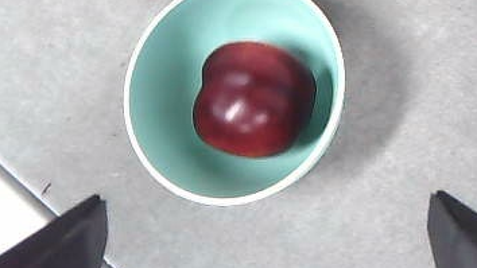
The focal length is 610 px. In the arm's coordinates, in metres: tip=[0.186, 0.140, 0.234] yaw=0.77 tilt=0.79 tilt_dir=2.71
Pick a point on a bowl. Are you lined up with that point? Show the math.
Bowl: pixel (159, 84)
Going straight down, the gripper lands at: (407, 263)
Gap right in the picture ≈ -0.128 m
Gap up in the picture ≈ 0.098 m
Picture right, in the arm's axes = (cos(yaw), sin(yaw)) = (cos(0.77), sin(0.77)) = (0.718, 0.696)
Picture up, in the arm's axes = (-sin(yaw), cos(yaw)) = (-0.696, 0.718)
Move = gap right * picture right + gap up * picture up = -0.128 * (0.718, 0.696) + 0.098 * (-0.696, 0.718) = (-0.160, -0.019) m
New position = tip + move = (0.186, 0.140) + (-0.160, -0.019) = (0.026, 0.121) m
Length of the move = sqrt((-0.160)^2 + (-0.019)^2) = 0.161 m
Lined up (within 0.02 m)? 0.161 >= 0.02, so no
